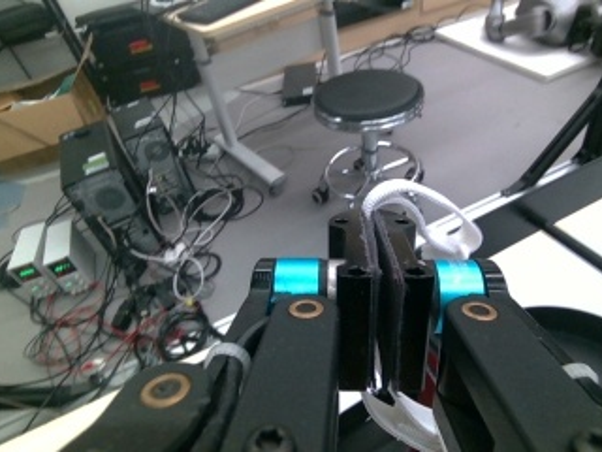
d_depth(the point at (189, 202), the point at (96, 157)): 0.30 meters
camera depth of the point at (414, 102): 1.09 meters
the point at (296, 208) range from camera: 1.52 meters
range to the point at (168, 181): 1.55 meters
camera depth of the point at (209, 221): 1.54 meters
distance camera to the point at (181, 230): 1.51 meters
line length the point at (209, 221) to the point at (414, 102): 0.85 meters
